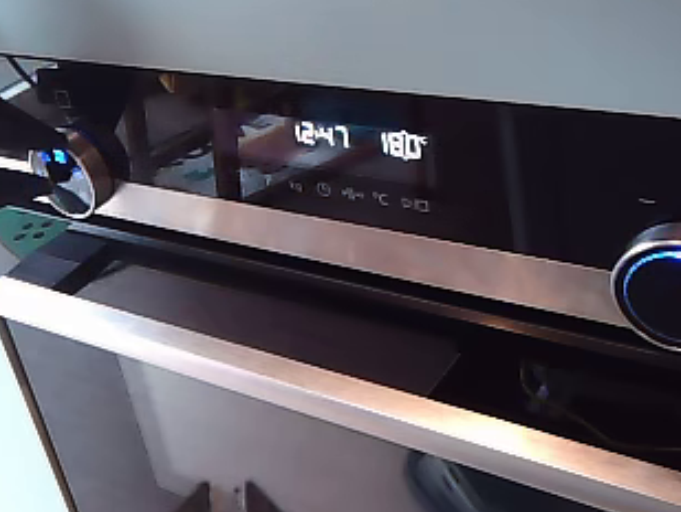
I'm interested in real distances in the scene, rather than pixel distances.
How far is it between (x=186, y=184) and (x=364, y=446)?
190mm

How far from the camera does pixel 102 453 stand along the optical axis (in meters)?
0.78

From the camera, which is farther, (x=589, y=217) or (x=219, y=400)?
(x=219, y=400)

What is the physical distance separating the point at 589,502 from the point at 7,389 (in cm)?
50.1

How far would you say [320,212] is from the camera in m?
0.56

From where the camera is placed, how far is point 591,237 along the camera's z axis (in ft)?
1.61

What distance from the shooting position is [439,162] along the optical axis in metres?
0.51

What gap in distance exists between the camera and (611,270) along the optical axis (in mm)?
483

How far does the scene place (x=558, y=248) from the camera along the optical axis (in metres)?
0.50

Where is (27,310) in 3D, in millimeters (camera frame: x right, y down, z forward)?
(-220, 38, 687)

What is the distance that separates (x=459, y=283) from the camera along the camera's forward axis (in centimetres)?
54.7

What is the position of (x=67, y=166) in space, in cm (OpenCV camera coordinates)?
(-16.5, -5.5, 59.5)

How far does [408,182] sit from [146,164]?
0.17 metres

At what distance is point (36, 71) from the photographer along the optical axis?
23.52 inches

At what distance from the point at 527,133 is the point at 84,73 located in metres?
0.26

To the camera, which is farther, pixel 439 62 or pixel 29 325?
pixel 29 325
